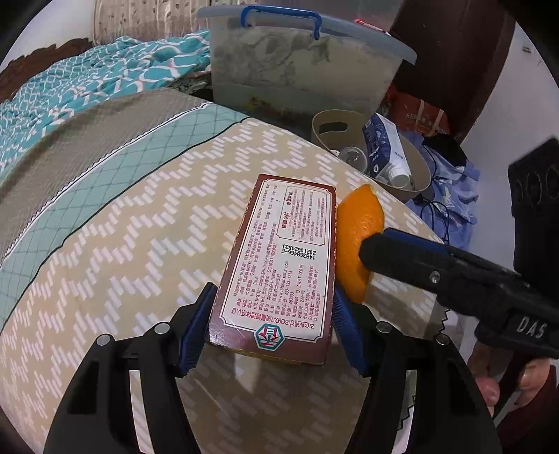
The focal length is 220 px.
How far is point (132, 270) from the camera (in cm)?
12.3
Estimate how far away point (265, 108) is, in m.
0.424
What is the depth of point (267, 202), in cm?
13.6
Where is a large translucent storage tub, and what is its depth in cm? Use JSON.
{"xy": [270, 65], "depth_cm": 33.1}
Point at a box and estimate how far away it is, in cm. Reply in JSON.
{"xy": [272, 305], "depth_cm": 9.8}
